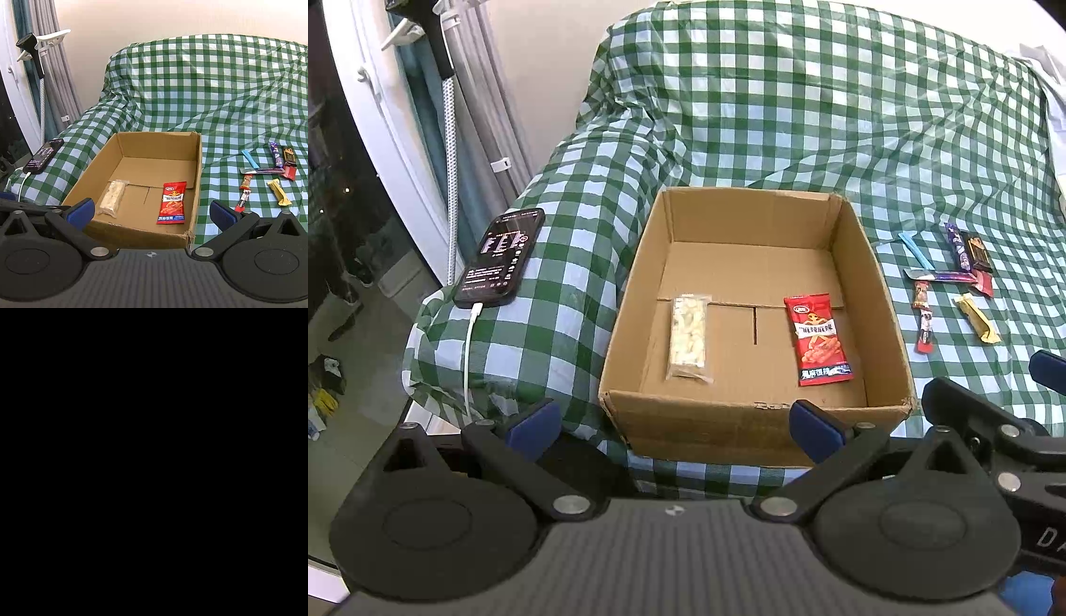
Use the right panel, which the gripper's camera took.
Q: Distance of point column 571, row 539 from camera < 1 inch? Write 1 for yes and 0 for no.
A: 0
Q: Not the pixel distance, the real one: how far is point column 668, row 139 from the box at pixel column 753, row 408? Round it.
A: 23 inches
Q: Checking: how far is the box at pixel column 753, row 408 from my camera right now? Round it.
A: 10 inches
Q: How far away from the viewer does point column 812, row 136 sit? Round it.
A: 24 inches
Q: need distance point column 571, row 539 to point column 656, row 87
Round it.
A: 30 inches
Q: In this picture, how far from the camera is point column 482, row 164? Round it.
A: 28 inches
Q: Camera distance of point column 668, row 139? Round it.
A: 26 inches
